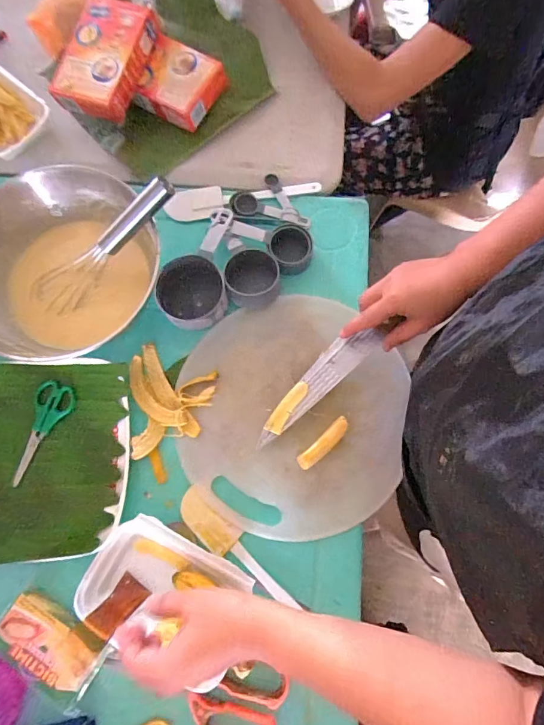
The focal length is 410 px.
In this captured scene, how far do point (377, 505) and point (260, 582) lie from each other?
16.5cm

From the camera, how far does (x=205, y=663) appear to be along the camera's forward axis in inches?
13.47

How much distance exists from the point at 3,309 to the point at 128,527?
1.028ft

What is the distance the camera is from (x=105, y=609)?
465 mm

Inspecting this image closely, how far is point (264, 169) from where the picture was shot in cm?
62.0

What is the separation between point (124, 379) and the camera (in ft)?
1.717

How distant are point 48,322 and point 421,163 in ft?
2.691

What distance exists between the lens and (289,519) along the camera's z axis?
0.492m

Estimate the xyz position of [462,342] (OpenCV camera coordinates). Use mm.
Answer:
(141, -15, 301)

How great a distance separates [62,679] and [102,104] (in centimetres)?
70.7

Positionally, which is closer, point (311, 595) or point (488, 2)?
point (311, 595)

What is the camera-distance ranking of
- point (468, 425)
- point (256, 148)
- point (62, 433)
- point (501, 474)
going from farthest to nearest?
point (256, 148) → point (62, 433) → point (468, 425) → point (501, 474)

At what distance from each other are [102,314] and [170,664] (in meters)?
0.407

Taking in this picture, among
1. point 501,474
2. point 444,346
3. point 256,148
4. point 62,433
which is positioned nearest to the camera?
point 501,474

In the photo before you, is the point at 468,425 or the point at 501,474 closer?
the point at 501,474

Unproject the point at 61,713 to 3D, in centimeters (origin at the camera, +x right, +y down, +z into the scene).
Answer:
(-21.9, 36.5, 43.8)

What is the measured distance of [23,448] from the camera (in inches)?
21.24

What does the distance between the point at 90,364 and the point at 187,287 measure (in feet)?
0.517

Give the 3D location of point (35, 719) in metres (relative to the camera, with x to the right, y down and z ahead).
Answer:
(-0.246, 0.373, 0.440)

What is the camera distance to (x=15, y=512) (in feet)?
1.678

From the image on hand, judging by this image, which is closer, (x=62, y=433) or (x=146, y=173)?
(x=62, y=433)

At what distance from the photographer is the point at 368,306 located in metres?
0.451

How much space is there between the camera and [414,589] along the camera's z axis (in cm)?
110.2
